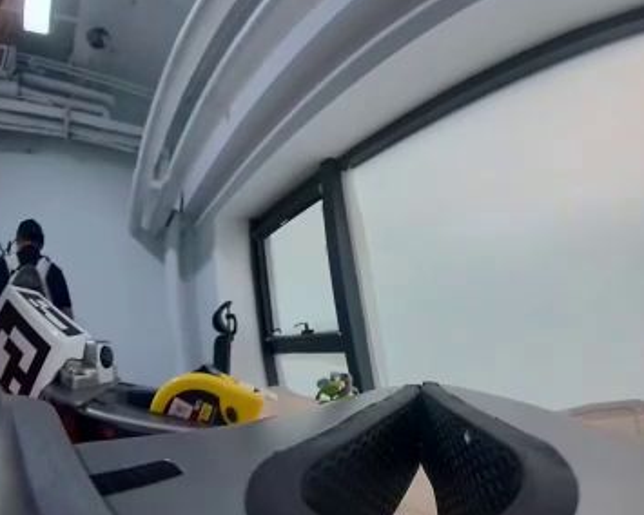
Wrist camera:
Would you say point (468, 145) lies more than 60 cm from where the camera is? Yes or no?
yes
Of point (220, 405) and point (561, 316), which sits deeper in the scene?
point (561, 316)
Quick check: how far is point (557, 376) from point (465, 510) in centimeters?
about 91.5 cm
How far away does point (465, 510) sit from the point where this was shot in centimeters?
about 6.0 cm
